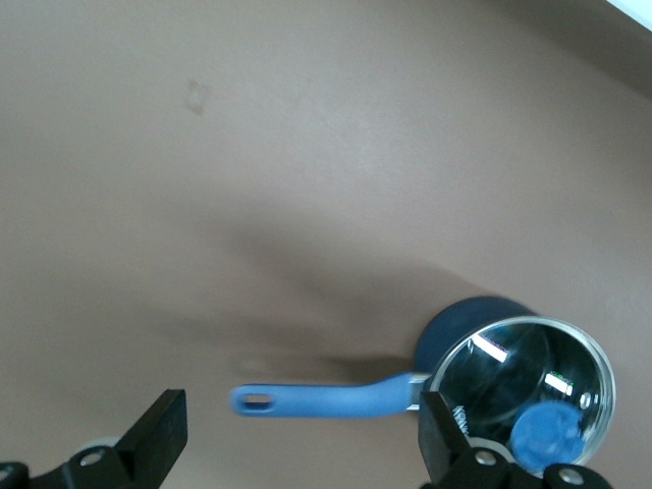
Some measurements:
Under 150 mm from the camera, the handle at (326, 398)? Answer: no
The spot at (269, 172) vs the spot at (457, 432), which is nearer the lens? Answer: the spot at (457, 432)
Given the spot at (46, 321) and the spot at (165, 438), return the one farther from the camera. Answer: the spot at (46, 321)
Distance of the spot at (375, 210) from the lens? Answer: 412 mm
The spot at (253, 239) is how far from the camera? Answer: 416 mm
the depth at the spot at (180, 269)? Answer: 421 mm
